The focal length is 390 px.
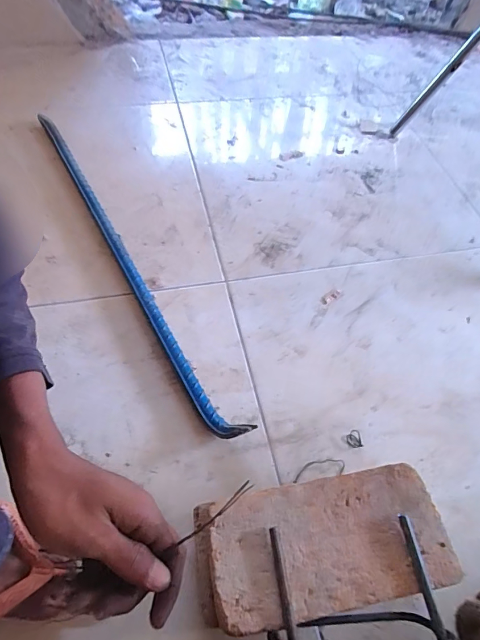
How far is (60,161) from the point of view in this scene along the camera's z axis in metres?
0.711

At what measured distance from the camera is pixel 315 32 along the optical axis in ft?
3.550

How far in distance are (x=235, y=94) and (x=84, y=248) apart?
0.519 m

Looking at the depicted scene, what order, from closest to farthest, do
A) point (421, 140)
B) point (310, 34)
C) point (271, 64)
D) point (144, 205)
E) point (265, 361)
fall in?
point (265, 361)
point (144, 205)
point (421, 140)
point (271, 64)
point (310, 34)

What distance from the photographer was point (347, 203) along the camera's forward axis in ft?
2.330

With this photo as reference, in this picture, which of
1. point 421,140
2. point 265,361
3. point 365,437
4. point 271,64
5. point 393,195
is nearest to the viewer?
point 365,437

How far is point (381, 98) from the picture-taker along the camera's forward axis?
911 mm

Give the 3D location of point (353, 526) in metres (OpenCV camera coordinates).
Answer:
(0.100, 0.182, 0.338)

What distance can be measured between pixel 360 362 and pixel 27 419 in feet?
1.370

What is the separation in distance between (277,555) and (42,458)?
0.664ft

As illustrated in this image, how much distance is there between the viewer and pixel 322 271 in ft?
2.038

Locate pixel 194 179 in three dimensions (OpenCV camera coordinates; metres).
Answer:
(-0.083, -0.258, 0.718)

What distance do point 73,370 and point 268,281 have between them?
0.307 m

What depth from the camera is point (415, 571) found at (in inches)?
12.58

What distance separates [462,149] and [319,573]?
2.783 feet

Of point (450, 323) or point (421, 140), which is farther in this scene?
point (421, 140)

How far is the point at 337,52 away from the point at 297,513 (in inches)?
44.98

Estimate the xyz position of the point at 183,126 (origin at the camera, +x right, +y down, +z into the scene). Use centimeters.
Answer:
(-11.6, -39.8, 80.8)

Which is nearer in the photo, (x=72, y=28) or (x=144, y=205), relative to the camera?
(x=144, y=205)

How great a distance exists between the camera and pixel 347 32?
1.085 meters

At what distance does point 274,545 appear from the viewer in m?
0.317

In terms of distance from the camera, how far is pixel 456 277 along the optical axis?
0.629 meters

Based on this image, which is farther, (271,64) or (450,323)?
(271,64)
